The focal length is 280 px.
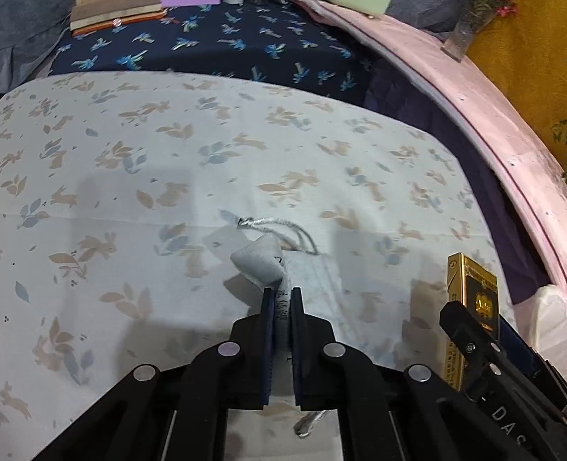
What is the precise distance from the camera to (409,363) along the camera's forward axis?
0.545ft

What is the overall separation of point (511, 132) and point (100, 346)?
0.798 m

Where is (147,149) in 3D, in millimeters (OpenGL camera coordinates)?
(-114, 67, -205)

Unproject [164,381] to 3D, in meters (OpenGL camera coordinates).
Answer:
(-0.033, -0.042, -0.063)

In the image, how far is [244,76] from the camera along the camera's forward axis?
0.465 m

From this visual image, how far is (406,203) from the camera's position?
0.808 ft

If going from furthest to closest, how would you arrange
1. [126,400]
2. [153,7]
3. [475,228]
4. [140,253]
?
[153,7], [475,228], [140,253], [126,400]

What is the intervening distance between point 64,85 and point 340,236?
1.214 feet

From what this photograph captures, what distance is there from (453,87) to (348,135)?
323 mm

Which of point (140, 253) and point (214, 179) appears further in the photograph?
point (214, 179)

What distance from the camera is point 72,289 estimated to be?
0.134 meters

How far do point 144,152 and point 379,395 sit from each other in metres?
0.228

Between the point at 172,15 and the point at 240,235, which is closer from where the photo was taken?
the point at 240,235

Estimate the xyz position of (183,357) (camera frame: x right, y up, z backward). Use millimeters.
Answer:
(-56, -71, -136)

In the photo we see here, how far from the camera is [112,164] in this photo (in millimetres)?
188

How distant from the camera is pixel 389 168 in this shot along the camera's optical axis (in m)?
0.267

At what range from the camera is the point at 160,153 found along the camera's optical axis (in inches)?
8.09

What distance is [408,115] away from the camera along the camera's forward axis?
605mm

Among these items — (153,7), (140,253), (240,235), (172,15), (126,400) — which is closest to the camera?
(126,400)

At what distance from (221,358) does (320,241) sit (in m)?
0.140

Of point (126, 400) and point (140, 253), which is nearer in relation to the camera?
point (126, 400)

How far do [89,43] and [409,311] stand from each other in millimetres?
627

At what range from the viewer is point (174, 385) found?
6.3 cm
